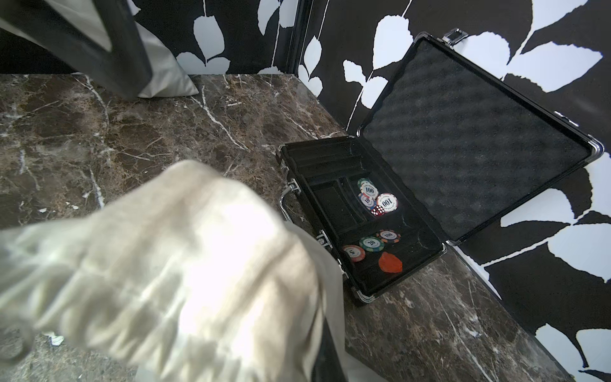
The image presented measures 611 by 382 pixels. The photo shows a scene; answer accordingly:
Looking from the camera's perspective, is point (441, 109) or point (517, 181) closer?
point (517, 181)

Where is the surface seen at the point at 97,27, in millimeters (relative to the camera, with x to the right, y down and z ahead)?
(-74, -57, 77)

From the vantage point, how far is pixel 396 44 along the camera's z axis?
447mm

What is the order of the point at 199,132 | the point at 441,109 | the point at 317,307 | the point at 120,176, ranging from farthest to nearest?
the point at 199,132 → the point at 441,109 → the point at 120,176 → the point at 317,307

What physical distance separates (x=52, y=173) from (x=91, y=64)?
0.353 metres

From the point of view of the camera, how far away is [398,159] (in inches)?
17.40

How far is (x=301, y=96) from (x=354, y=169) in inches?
11.40

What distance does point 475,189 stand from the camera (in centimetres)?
34.4

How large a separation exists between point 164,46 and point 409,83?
482 mm

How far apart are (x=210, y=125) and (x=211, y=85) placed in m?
0.148

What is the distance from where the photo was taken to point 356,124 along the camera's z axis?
0.581 meters

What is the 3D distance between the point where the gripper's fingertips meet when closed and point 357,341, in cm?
23.8

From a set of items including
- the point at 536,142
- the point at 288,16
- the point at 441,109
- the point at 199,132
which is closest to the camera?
the point at 536,142

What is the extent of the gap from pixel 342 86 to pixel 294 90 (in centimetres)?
14.4

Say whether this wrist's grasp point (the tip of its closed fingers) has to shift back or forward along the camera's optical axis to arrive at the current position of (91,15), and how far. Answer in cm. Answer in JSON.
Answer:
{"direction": "back", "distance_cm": 2.0}

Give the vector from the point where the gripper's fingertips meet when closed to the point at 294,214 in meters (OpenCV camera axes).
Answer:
(-0.015, -0.022, 0.279)

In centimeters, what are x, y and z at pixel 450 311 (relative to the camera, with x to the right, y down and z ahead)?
(24.0, 17.3, 34.6)

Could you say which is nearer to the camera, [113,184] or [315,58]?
[113,184]

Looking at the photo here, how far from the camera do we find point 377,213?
40.2cm

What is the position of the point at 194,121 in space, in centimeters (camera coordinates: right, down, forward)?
(-22.4, -14.6, 44.4)

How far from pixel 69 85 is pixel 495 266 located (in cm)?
87.6

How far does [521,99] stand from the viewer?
28.9 cm

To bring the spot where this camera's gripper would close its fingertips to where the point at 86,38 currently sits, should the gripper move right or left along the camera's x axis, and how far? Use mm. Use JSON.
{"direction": "left", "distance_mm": 80}

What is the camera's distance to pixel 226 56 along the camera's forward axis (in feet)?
1.963

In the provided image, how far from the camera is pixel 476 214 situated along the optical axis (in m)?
0.347

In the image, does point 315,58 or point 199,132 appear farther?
point 315,58

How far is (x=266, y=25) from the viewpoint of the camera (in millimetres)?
600
